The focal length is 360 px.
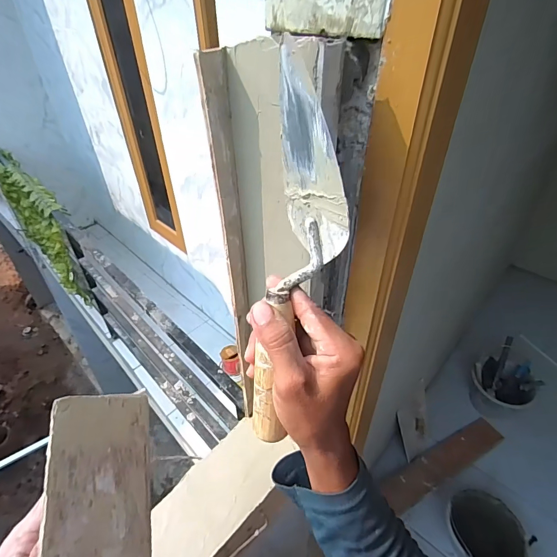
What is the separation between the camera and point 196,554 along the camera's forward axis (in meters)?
0.48

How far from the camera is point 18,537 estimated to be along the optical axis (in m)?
0.27

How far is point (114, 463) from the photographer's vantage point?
29.5 centimetres

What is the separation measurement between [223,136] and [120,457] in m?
0.30

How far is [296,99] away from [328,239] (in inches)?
4.04

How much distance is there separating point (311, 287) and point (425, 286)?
102.2 cm

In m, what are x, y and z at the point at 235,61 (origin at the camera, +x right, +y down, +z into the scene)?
(-0.037, -0.188, 0.310)

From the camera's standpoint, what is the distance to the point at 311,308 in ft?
0.93

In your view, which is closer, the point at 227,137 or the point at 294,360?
the point at 294,360

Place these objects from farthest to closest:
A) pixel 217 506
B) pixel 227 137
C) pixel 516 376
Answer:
pixel 516 376, pixel 217 506, pixel 227 137

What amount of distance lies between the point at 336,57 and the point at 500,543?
152.0cm

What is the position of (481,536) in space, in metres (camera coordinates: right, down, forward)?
(0.669, 0.852, 1.180)

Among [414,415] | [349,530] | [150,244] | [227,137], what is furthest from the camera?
[150,244]

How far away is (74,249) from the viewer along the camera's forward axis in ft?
6.00

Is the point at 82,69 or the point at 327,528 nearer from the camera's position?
the point at 327,528

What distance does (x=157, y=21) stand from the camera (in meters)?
1.37

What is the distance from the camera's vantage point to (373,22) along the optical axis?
0.889ft

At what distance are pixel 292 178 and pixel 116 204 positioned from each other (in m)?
2.65

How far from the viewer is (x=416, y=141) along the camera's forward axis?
29.9cm

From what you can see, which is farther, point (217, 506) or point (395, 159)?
point (217, 506)

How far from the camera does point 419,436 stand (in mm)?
1478

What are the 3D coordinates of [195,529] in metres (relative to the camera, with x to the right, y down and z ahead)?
(-0.117, 0.352, 0.502)

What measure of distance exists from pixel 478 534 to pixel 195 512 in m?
1.15
